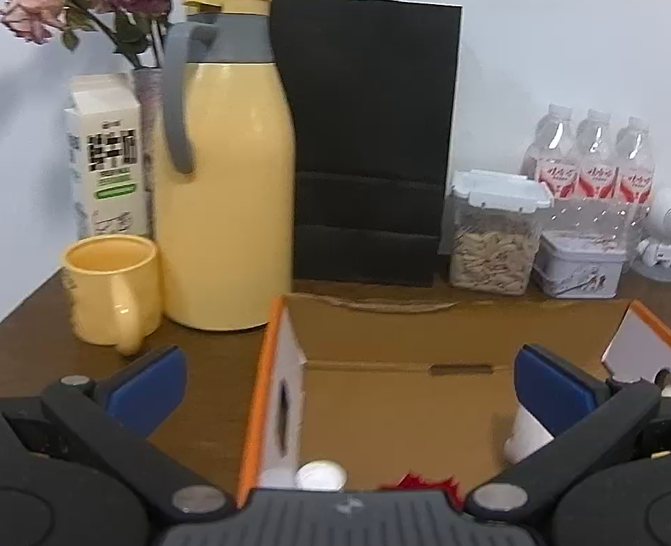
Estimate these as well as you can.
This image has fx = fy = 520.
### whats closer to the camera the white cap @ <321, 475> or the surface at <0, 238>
The white cap @ <321, 475> is closer to the camera.

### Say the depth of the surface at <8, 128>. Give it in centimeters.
Somewhere near 67.6 centimeters.

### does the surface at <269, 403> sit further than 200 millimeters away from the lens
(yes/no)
yes

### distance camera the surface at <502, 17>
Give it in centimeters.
Approximately 59.0 centimeters.

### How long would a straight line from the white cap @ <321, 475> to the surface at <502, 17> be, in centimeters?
58.3 centimeters

